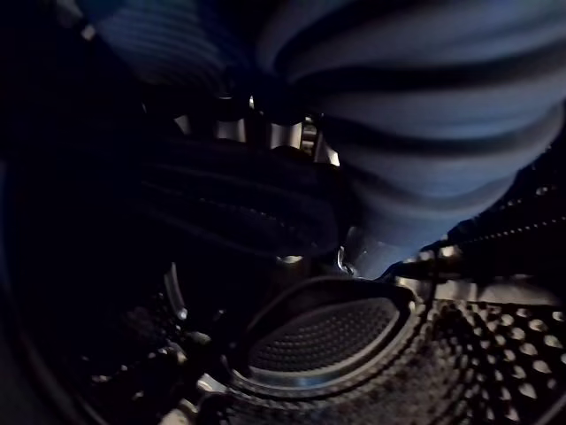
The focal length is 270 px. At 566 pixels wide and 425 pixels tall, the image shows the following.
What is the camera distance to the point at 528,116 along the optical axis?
62 mm

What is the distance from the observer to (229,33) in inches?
3.00

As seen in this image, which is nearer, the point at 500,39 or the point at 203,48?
the point at 500,39

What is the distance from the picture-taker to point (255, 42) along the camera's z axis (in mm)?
75

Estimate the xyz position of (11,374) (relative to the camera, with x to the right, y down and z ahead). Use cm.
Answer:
(-11.1, 6.1, 10.4)

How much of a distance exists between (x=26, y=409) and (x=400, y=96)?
0.509ft

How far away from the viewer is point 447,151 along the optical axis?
0.071 m

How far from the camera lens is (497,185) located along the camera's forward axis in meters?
0.083

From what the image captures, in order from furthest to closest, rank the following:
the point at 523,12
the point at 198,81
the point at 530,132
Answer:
the point at 198,81 > the point at 530,132 > the point at 523,12

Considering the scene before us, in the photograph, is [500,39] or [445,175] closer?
[500,39]

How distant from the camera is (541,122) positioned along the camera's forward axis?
6.4 centimetres

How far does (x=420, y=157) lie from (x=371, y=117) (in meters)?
0.018

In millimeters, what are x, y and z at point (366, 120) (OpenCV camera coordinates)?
(21, -27, 72)

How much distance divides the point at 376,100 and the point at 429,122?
1.4cm

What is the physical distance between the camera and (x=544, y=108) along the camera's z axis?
6.1 centimetres

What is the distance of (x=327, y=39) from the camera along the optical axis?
0.200ft

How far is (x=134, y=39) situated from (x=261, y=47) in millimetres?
44
